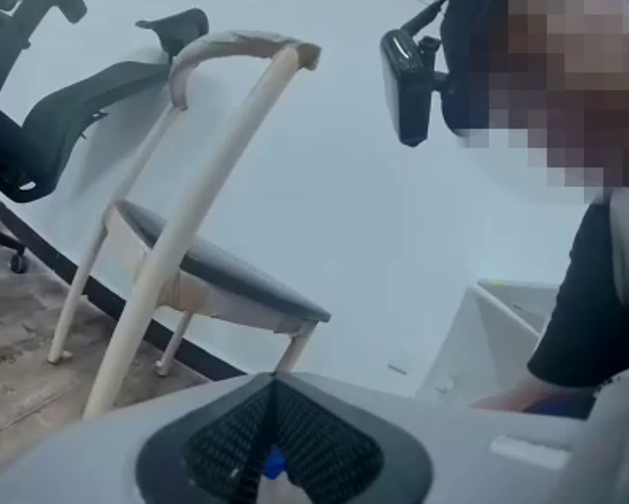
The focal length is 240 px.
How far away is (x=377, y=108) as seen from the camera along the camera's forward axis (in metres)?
0.886

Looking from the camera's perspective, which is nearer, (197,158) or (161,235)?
(161,235)

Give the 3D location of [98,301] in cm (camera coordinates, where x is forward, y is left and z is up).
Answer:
(65.5, 76.7, -18.2)

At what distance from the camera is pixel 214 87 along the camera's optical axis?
0.798 metres

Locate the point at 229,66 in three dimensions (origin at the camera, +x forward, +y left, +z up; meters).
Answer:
(0.815, 0.315, 0.764)

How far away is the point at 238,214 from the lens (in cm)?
77.8

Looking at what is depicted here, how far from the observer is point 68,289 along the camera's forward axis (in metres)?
0.610

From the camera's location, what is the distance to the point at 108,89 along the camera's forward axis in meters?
0.436

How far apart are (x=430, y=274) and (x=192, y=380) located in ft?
2.963

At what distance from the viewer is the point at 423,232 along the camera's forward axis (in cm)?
88.7

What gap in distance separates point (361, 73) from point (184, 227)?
41.17 inches

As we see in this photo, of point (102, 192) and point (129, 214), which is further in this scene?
point (102, 192)

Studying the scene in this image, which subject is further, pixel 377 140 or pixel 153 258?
pixel 377 140

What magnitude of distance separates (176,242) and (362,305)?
729 mm

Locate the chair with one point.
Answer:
[214,258]

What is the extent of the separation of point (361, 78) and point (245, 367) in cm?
118.8

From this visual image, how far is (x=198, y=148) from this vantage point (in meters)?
0.772

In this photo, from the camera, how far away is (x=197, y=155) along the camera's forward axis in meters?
0.770
